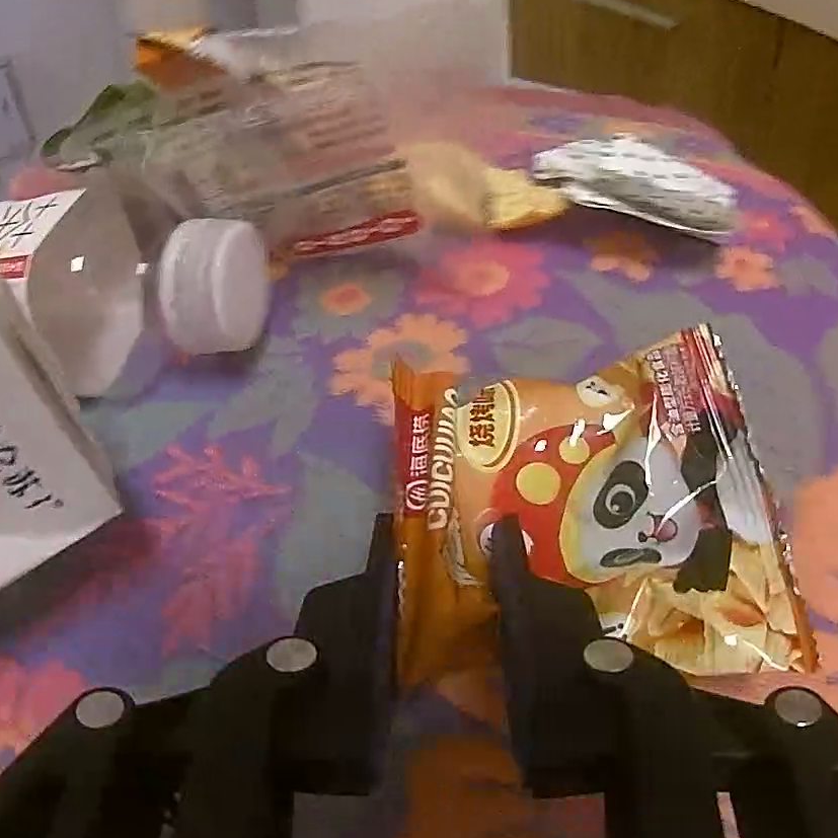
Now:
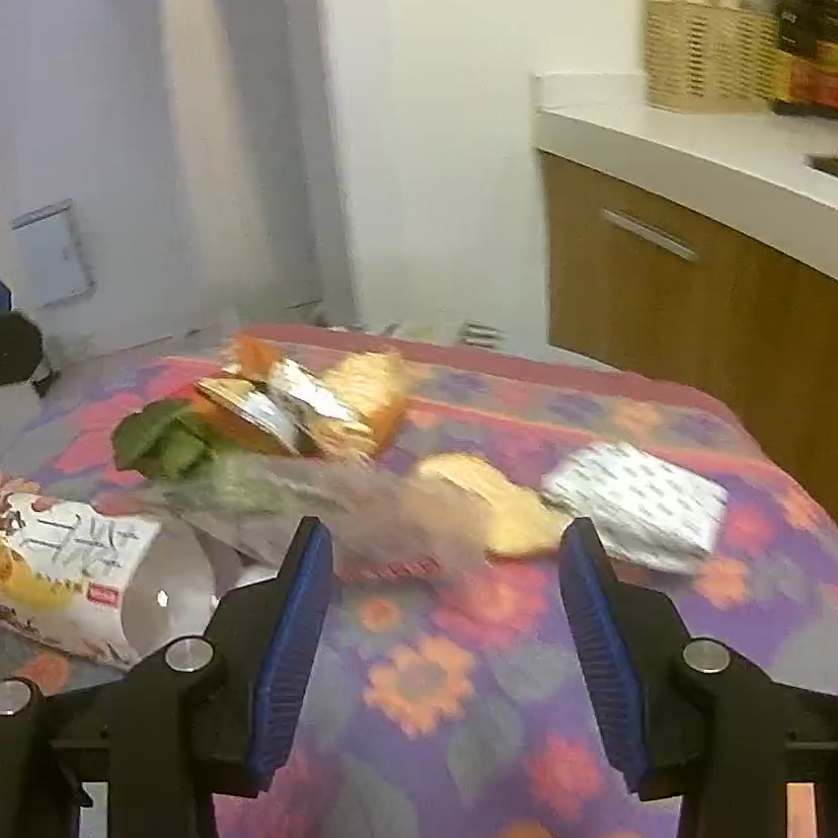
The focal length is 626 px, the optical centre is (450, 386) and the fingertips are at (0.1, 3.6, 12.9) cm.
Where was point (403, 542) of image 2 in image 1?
[373, 205]
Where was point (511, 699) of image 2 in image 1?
[510, 374]
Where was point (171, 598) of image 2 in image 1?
[89, 263]
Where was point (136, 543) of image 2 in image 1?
[54, 210]
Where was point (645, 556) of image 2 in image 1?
[660, 223]
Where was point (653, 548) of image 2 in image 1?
[666, 218]
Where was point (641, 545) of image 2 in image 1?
[652, 212]
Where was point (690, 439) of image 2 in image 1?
[688, 151]
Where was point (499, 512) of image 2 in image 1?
[484, 189]
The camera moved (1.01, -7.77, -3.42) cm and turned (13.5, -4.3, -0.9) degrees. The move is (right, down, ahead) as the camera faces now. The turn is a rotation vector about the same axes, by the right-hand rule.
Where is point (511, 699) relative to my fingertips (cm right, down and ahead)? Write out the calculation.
Match in image 1: (510, 374)
Lens distortion: too large to triangulate
Depth ≈ 21.4 cm
Right of the camera ≈ 2.3 cm
Down from the camera ≈ 11.8 cm
Offset = (right, down, depth) − fingertips = (2.3, 11.8, 21.4) − (0.1, 3.6, 12.9) = (2.2, 8.2, 8.5) cm
Between the fingers? no
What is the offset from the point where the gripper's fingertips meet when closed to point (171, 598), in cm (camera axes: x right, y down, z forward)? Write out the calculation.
Match in image 1: (89, 263)
Lens distortion: too large to triangulate
Depth ≈ 21.7 cm
Right of the camera ≈ -10.9 cm
Down from the camera ≈ 8.3 cm
Offset = (right, down, depth) − fingertips = (-10.9, 8.3, 21.7) − (0.1, 3.6, 12.9) = (-11.0, 4.7, 8.8) cm
Between the fingers? no
